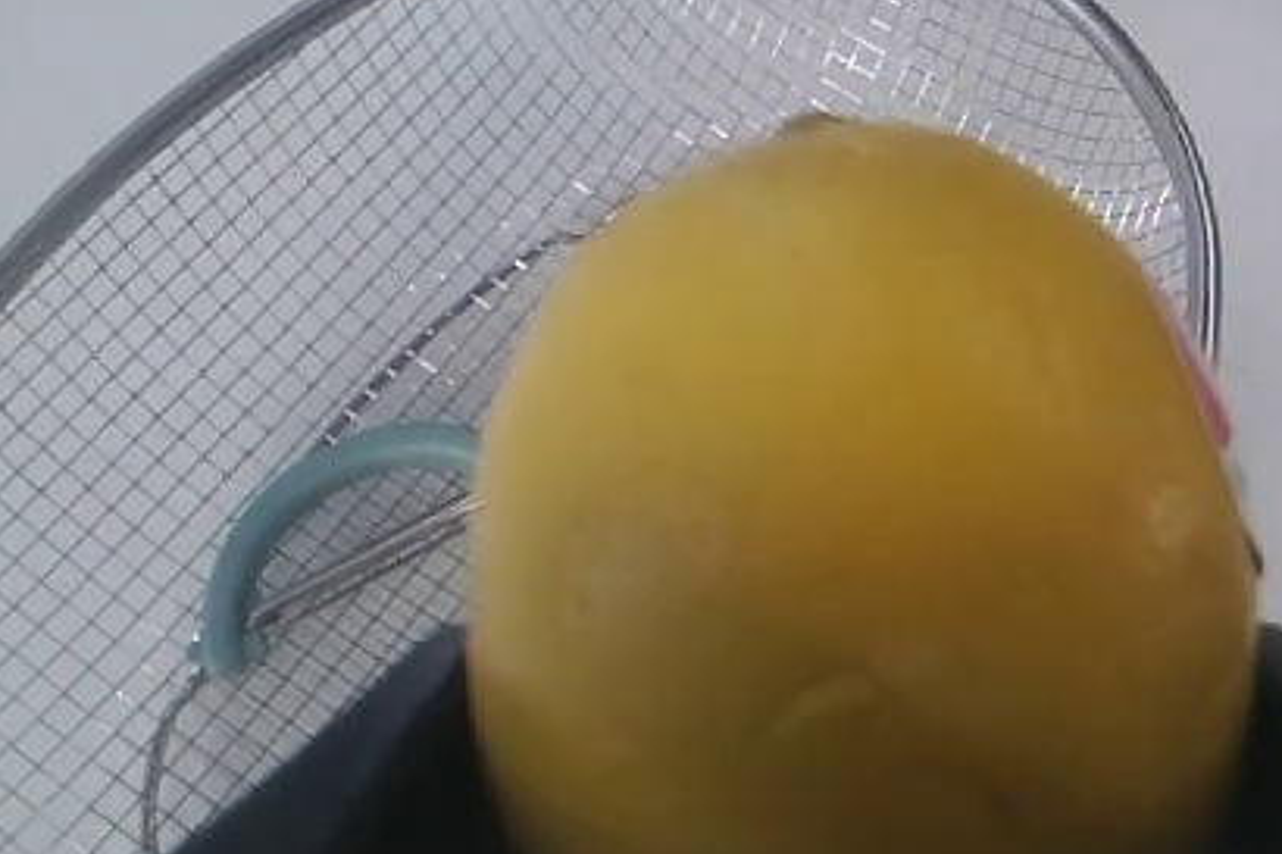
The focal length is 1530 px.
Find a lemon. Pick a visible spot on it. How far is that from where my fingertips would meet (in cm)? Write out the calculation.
Where the fingertips would meet: at (857, 731), depth ≈ 12.0 cm
Lemon: at (870, 583), depth ≈ 9.0 cm
Forward = object depth − fingertip depth = 9.0 − 12.0 = -3.0 cm
Right of the fingertips ≈ 0.0 cm
Down from the fingertips ≈ -1.7 cm
Distance = √(forward² + right² + down²) = √((-3.0)² + 0.0² + (-1.7)²) = 3.4 cm
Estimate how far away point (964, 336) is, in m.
0.10
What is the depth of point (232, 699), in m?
0.30
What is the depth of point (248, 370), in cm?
32.4
